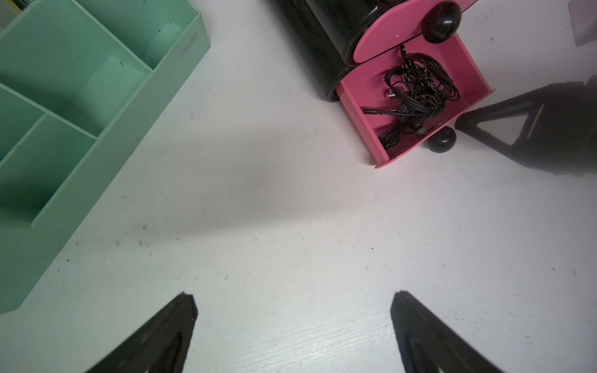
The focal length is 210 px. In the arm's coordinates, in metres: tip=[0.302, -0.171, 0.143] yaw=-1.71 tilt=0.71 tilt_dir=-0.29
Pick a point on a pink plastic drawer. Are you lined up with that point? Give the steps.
Pink plastic drawer: pixel (361, 89)
Going straight down, the gripper lands at: (279, 264)
Gap right in the picture ≈ 0.101 m
Gap up in the picture ≈ 0.199 m
Picture right, in the arm's axes = (cos(yaw), sin(yaw)) = (cos(-1.71), sin(-1.71)) = (-0.139, -0.990)
Picture up, in the arm's axes = (-sin(yaw), cos(yaw)) = (0.990, -0.139)
Move = gap right × picture right + gap up × picture up = 0.101 × (-0.139, -0.990) + 0.199 × (0.990, -0.139) = (0.183, -0.128) m
Target = tip + move = (0.302, -0.171) + (0.183, -0.128) = (0.485, -0.299) m
Distance to move = √(0.183² + (-0.128)²) = 0.223 m
Lined up (within 0.02 m)? 0.223 ≥ 0.02, so no
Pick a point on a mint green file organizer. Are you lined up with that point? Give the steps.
Mint green file organizer: pixel (98, 61)
Going straight down, the gripper lands at: (279, 264)
Gap right in the picture ≈ -0.189 m
Gap up in the picture ≈ 0.191 m
Picture right, in the arm's axes = (cos(yaw), sin(yaw)) = (cos(-1.71), sin(-1.71)) = (-0.139, -0.990)
Picture up, in the arm's axes = (-sin(yaw), cos(yaw)) = (0.990, -0.139)
Move = gap right × picture right + gap up × picture up = -0.189 × (-0.139, -0.990) + 0.191 × (0.990, -0.139) = (0.215, 0.161) m
Target = tip + move = (0.302, -0.171) + (0.215, 0.161) = (0.517, -0.010) m
Distance to move = √(0.215² + 0.161²) = 0.269 m
Lined up (within 0.02 m)? 0.269 ≥ 0.02, so no
